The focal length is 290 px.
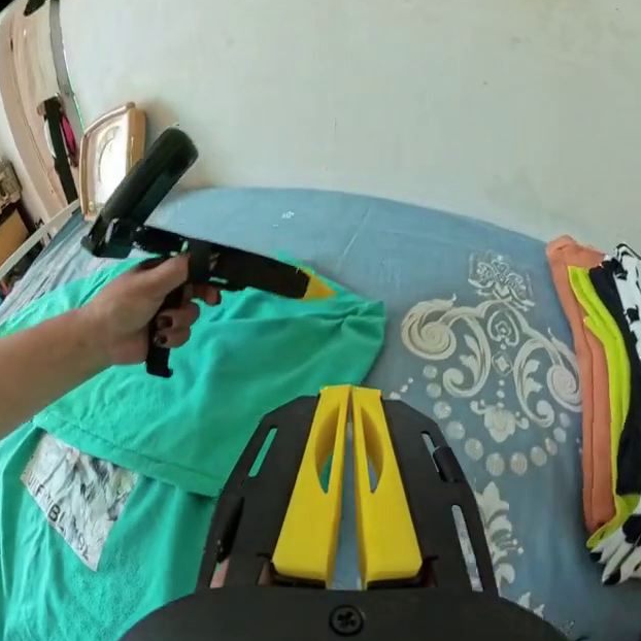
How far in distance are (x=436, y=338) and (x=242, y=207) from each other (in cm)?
49.8

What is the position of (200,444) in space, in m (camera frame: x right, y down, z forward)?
(-0.113, 0.108, 0.236)

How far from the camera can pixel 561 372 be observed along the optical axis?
259 millimetres

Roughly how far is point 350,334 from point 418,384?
0.297 feet

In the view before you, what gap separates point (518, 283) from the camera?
370mm

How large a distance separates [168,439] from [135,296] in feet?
0.469

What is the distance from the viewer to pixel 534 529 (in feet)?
0.496

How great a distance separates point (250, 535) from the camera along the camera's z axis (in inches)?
2.14

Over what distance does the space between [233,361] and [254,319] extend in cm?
6.0

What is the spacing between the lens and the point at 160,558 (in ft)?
0.544

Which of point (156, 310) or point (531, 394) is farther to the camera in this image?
point (531, 394)

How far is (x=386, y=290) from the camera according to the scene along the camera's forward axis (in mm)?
372

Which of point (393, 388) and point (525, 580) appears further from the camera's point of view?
point (393, 388)

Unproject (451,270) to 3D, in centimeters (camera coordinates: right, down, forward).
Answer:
(18.5, -7.9, 39.3)

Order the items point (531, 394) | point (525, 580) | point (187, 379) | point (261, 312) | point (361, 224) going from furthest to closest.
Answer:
1. point (361, 224)
2. point (261, 312)
3. point (187, 379)
4. point (531, 394)
5. point (525, 580)

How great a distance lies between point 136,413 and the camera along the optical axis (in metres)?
0.276

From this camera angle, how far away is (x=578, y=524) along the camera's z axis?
5.59 inches

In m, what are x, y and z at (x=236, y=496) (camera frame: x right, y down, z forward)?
(-0.024, 0.045, 0.066)

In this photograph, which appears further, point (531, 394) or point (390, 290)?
point (390, 290)

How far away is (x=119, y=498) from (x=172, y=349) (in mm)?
183

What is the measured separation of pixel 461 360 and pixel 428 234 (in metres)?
0.260

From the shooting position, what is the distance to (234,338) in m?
0.329

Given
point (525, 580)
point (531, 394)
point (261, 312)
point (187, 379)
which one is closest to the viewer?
point (525, 580)
